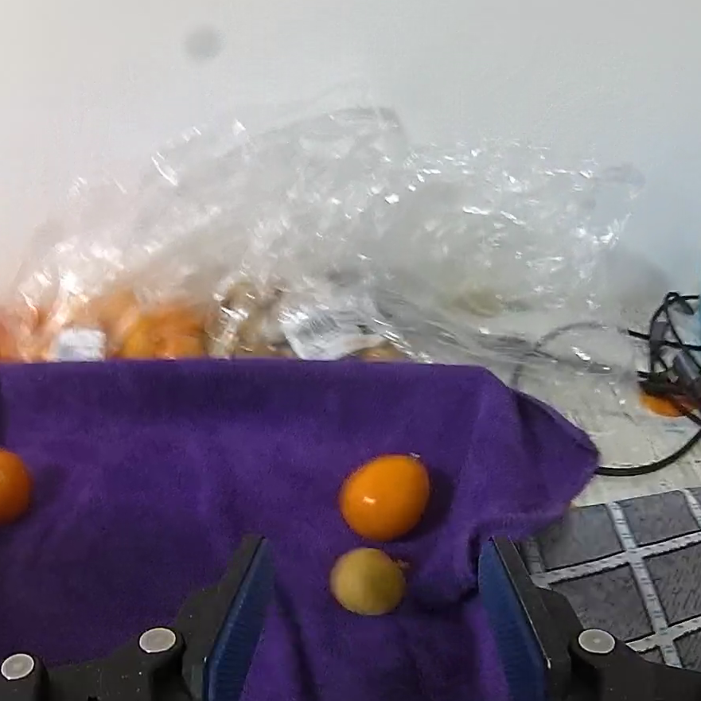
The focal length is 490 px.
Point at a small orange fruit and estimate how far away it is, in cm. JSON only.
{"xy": [382, 496], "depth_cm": 18.3}
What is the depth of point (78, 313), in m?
0.300
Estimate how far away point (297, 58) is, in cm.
27.2
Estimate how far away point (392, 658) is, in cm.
15.5
